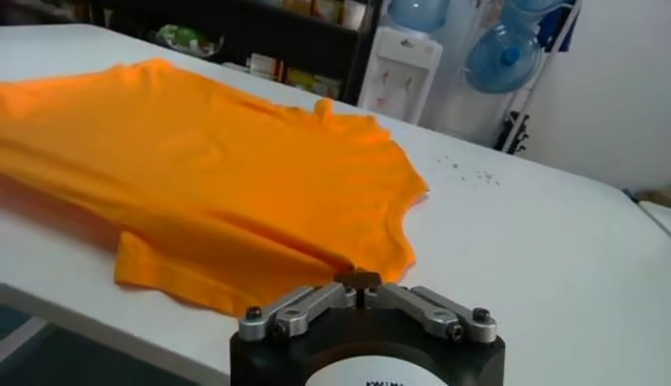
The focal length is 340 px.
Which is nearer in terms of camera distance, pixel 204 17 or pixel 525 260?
pixel 525 260

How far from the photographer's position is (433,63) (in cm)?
148.1

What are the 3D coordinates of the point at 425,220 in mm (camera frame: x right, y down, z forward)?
(101, 31, 407)

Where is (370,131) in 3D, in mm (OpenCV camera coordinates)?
(52, -105, 576)

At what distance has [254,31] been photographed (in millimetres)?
1939

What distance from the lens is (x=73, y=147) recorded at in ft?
1.186

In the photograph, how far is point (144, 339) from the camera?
0.216m

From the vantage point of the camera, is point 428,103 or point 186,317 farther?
point 428,103

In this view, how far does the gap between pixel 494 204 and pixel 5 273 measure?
0.516 metres

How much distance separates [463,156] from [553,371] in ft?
1.347

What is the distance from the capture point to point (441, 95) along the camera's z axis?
188.8 centimetres

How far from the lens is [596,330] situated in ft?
1.031

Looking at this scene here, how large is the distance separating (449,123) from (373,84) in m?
0.609

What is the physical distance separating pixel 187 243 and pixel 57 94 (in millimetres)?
351

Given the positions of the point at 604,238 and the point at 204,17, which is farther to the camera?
the point at 204,17

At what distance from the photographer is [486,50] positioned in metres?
1.438

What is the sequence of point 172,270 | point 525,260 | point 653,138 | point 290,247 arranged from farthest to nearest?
point 653,138
point 525,260
point 290,247
point 172,270

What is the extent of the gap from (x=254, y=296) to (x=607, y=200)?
633 millimetres

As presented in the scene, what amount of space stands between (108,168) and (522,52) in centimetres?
143.7

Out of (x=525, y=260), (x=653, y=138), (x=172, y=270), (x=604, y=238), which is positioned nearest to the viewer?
(x=172, y=270)

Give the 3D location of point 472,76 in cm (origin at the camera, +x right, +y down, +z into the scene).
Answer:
(58.9, -52.5, 151.6)

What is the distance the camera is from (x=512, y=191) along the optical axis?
537 mm

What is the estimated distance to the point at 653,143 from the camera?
69.31 inches
